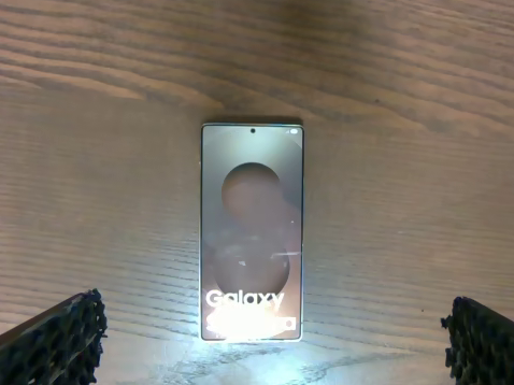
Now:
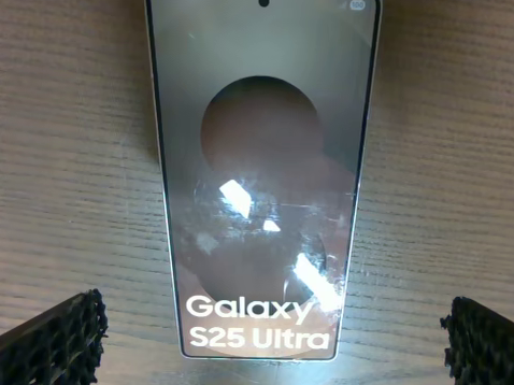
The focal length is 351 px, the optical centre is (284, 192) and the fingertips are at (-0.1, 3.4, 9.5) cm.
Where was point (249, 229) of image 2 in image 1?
[246, 245]
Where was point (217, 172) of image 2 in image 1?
[230, 212]
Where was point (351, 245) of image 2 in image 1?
[303, 257]
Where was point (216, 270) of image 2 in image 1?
[226, 272]
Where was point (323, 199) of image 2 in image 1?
[285, 226]
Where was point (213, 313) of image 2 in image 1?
[222, 303]
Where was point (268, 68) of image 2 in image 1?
[255, 158]
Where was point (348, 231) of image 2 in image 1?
[301, 247]
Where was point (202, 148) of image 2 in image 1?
[222, 199]
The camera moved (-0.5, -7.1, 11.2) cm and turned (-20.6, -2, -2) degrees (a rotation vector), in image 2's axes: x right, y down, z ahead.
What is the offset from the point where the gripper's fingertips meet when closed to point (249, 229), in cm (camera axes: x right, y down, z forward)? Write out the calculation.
Match in image 1: (246, 245)
Lens distortion: small
With the camera's turn undone = (246, 245) rotated by (20.6, 2, 2) degrees = (259, 116)
Disparity in y = 116 - 229 = -113 px
Pixels from centre = 116 - 192 = -76 px
Depth = (focal length * move down - pixels from centre * move ahead) / disparity = (351 * (-7.1) - (-76) * 11.2) / (-113) = (-2492.1 - (-851.2)) / (-113) = -1640.9 / (-113) = 14.5 cm
Right of the camera = (x - centre x) * depth / focal length = (249 - 284) * 14.5 / 351 = -1.4 cm
Down from the camera = (y - centre y) * depth / focal length = (229 - 192) * 14.5 / 351 = 1.5 cm
From the fingertips = (right, down, depth) - fingertips = (-1.4, 1.5, 14.5) - (-0.1, 3.4, 9.5) = (-1.3, -1.9, 5.0) cm
Between the fingers? no
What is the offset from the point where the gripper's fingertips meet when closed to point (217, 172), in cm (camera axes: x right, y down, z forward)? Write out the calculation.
Match in image 1: (230, 212)
Lens distortion: small
With the camera's turn undone = (230, 212) rotated by (20.6, 2, 2) degrees = (242, 81)
Disparity in y = 81 - 172 = -91 px
Pixels from centre = 81 - 192 = -111 px
Depth = (focal length * move down - pixels from centre * move ahead) / disparity = (351 * (-7.1) - (-111) * 11.2) / (-91) = (-2492.1 - (-1243.2)) / (-91) = -1248.9 / (-91) = 13.7 cm
Right of the camera = (x - centre x) * depth / focal length = (217 - 284) * 13.7 / 351 = -2.6 cm
Down from the camera = (y - centre y) * depth / focal length = (172 - 192) * 13.7 / 351 = -0.8 cm
From the fingertips = (right, down, depth) - fingertips = (-2.6, -0.8, 13.7) - (-0.1, 3.4, 9.5) = (-2.5, -4.2, 4.2) cm
Between the fingers? no
